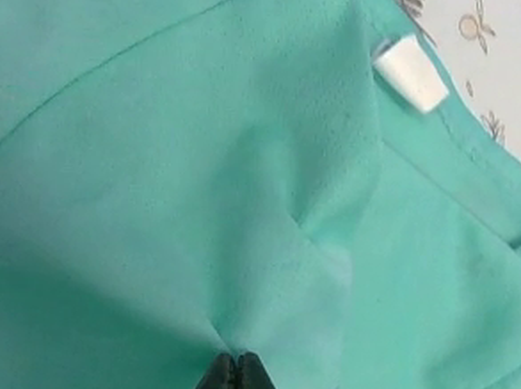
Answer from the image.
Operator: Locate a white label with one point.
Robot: column 408, row 75
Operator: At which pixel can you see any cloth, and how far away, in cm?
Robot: column 207, row 235, 16.1cm
